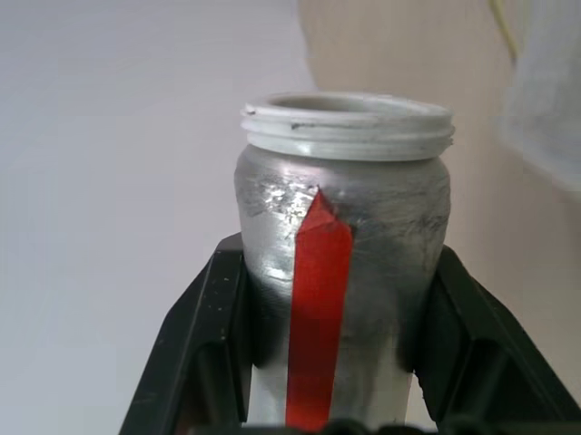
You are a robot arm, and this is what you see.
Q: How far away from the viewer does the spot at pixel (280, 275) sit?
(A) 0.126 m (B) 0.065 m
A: (B)
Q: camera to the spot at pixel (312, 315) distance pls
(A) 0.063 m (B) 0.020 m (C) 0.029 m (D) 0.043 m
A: (A)
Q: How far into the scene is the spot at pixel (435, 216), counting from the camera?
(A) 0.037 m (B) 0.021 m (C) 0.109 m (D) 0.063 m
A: (D)
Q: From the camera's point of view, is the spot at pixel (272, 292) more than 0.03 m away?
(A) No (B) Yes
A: (B)
